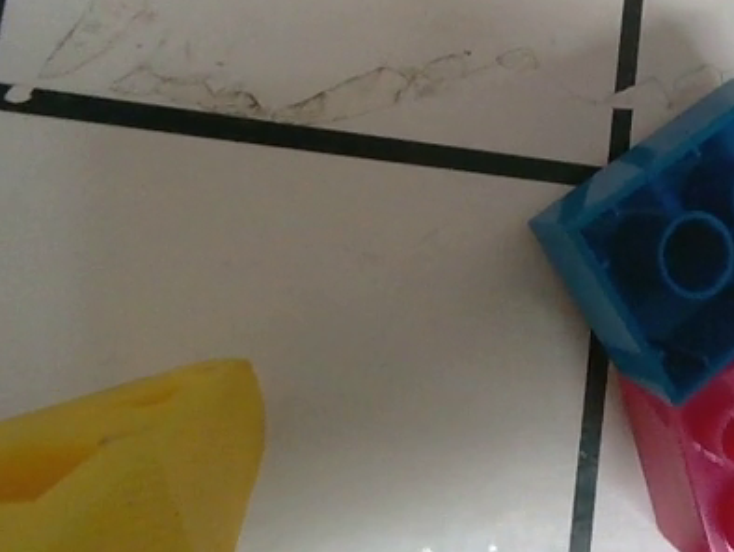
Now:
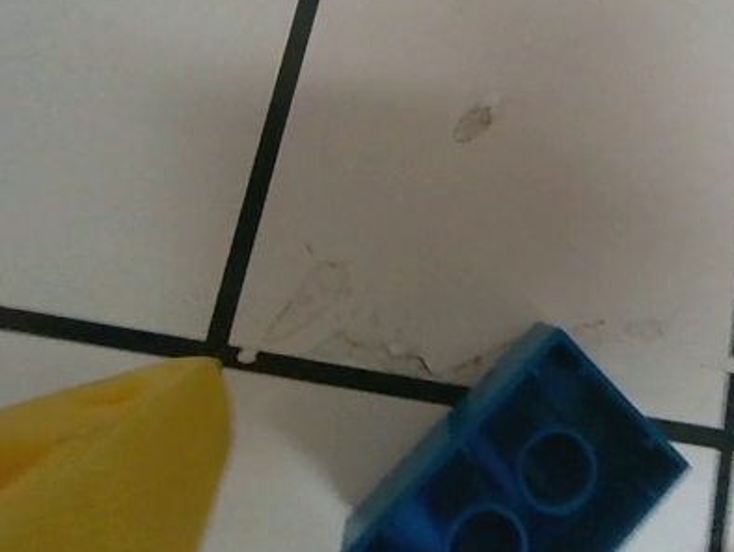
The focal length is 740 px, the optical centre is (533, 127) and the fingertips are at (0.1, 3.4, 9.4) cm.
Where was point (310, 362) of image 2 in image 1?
[107, 101]
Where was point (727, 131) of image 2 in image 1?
out of view
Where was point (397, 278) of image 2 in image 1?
[213, 2]
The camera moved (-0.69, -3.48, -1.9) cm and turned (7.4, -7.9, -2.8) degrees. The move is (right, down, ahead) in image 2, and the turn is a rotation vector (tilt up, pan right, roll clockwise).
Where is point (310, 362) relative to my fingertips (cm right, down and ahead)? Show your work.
Same point in image 1: (107, 101)
Lens distortion: small
Without the rotation = (107, 101) rotated by (-7.4, 7.9, 2.8) degrees = (232, 178)
Shift in y = 178 - 362 = -184 px
Pixels from centre = 178 - 127 = 51 px
Depth = (focal length * move down - pixels from centre * move ahead) / shift = (740 * (-3.48) - 51 * (-1.9)) / (-184) = (-2575.2 - (-96.9)) / (-184) = -2478.3 / (-184) = 13.5 cm
Right of the camera = (x - centre x) * depth / focal length = (310 - 533) * 13.5 / 740 = -4.1 cm
Down from the camera = (y - centre y) * depth / focal length = (362 - 127) * 13.5 / 740 = 4.3 cm
From the fingertips = (right, down, depth) - fingertips = (-4.1, 4.3, 13.5) - (0.1, 3.4, 9.4) = (-4.2, 0.9, 4.1) cm
Is that point where the fingertips would close? no
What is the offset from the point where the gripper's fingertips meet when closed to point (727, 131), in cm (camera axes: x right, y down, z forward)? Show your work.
Same point in image 1: out of view, so can't triangulate
Estimated depth ~ 15.9 cm
Right of the camera = (x - centre x) * depth / focal length = (727 - 533) * 15.9 / 740 = 4.2 cm
Down from the camera = (y - centre y) * depth / focal length = (131 - 127) * 15.9 / 740 = 0.1 cm
From the fingertips = (right, down, depth) - fingertips = (4.2, 0.1, 15.9) - (0.1, 3.4, 9.4) = (4.1, -3.3, 6.5) cm
Is that point where the fingertips would close? no
